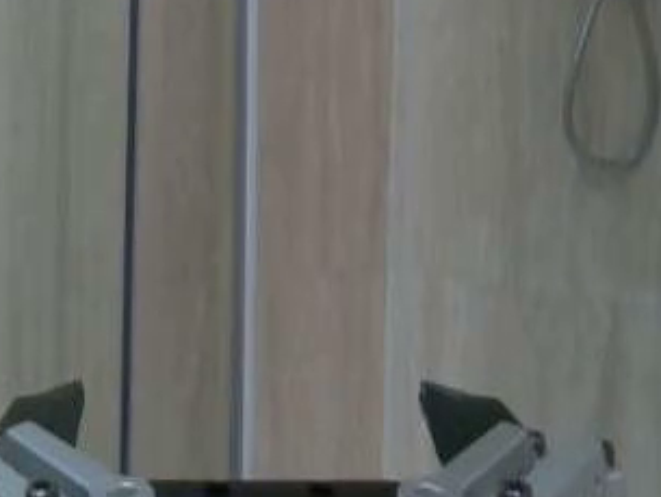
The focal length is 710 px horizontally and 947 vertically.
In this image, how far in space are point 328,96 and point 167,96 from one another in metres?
0.35

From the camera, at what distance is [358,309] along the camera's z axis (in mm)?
1351

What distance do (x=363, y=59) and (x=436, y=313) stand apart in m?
0.37

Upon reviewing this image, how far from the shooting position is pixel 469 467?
0.535 feet

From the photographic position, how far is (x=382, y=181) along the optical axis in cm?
138.3

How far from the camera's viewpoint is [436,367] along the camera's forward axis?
4.363 ft

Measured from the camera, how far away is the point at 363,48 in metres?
1.32

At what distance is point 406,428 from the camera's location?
1385mm

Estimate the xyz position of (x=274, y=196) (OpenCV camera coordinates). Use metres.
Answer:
(-0.098, -0.066, 1.172)

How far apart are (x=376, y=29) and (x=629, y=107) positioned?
447 millimetres

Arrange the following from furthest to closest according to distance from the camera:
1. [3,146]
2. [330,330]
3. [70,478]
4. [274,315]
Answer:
[330,330] > [274,315] > [3,146] > [70,478]

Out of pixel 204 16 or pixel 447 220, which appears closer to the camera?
pixel 204 16

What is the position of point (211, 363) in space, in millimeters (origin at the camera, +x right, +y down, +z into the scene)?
(-189, 133, 1096)

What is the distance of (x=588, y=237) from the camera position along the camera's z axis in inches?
45.62

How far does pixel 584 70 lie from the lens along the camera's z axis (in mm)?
1156

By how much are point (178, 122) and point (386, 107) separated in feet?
1.60

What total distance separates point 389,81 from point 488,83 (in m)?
0.20

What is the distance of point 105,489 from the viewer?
0.445 feet

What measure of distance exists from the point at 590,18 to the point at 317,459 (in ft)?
2.31

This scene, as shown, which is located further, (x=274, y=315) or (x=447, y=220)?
(x=447, y=220)

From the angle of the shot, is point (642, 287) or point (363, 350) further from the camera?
point (363, 350)

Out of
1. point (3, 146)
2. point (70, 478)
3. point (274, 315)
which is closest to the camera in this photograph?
point (70, 478)

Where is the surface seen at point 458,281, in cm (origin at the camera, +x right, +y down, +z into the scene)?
(21.6, 4.0, 130.2)
